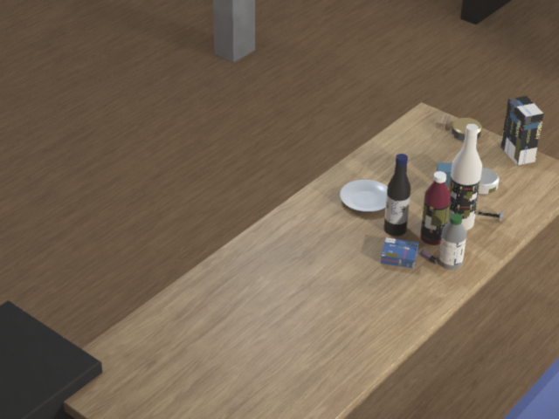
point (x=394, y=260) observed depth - 293 centimetres
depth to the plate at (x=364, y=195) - 317 centimetres
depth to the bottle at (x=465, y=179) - 296 centimetres
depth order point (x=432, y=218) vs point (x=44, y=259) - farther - point (x=44, y=259)
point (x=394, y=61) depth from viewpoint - 543 centimetres
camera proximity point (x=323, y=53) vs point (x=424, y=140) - point (x=424, y=140)
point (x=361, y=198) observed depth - 316 centimetres
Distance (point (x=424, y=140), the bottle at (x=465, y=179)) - 45 centimetres
